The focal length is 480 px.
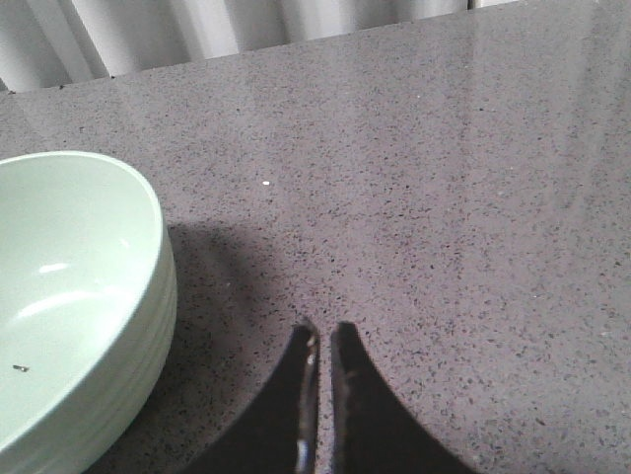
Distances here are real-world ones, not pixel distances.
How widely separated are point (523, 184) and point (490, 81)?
0.141 meters

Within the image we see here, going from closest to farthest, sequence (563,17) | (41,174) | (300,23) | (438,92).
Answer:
(41,174) < (438,92) < (563,17) < (300,23)

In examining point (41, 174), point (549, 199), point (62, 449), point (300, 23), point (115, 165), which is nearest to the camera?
point (62, 449)

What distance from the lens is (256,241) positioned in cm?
34.1

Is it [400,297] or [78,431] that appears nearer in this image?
[78,431]

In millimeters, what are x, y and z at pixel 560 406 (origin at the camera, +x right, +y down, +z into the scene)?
(113, 84, 229)

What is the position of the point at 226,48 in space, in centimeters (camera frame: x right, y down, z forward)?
(-10.9, -20.9, 57.1)

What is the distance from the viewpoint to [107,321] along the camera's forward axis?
30.3 centimetres

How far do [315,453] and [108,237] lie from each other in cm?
26.0

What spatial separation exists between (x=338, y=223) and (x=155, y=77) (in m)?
0.340

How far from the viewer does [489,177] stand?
347mm

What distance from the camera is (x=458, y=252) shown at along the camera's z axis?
0.304m

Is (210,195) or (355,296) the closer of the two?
(355,296)

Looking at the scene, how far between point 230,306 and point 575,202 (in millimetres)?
232

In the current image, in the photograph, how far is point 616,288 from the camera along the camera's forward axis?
268 millimetres

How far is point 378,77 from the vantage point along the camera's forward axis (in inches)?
18.67

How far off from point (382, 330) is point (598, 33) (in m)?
0.385

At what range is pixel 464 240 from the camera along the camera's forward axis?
31.0 centimetres

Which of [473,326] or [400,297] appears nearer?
[473,326]

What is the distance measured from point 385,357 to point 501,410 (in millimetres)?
61

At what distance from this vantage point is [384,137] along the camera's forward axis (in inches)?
15.84

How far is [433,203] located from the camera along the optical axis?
1.109ft

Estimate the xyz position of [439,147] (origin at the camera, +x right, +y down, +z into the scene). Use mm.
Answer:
(94, -62, 381)
